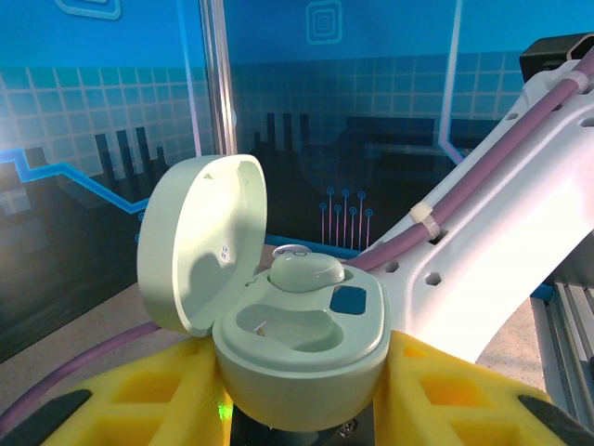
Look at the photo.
Point (522, 325) vs point (274, 59): is the first one nearer the camera? Reply YES or NO.
YES
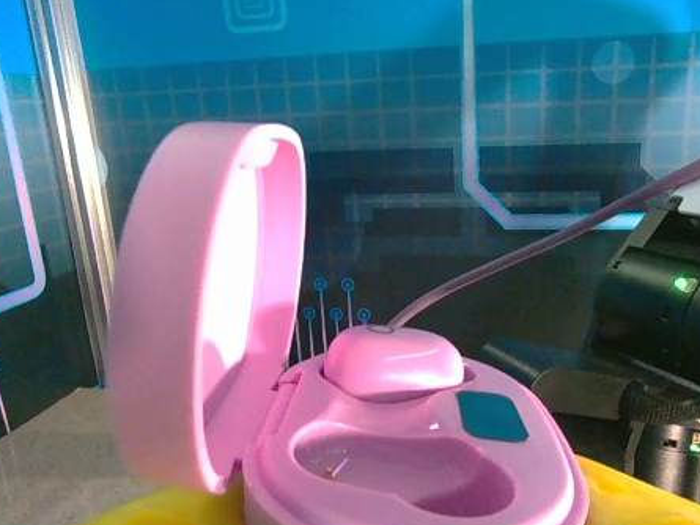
Point (696, 486) vs point (584, 113): is the first one nearer the camera? Reply YES or NO.
YES
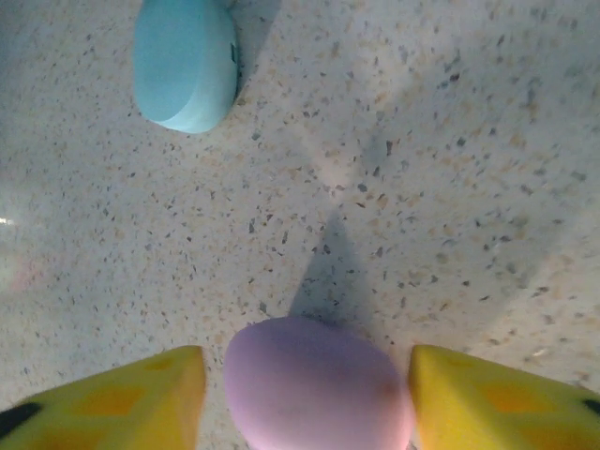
Point (179, 147) vs point (444, 225): is the first one nearer the camera? Reply YES or NO.
NO
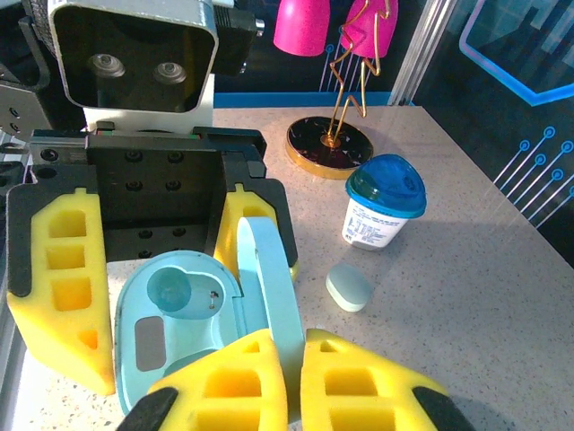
Point (441, 92) vs point (305, 178): is the first one nearer the camera? Reply YES or NO.
NO
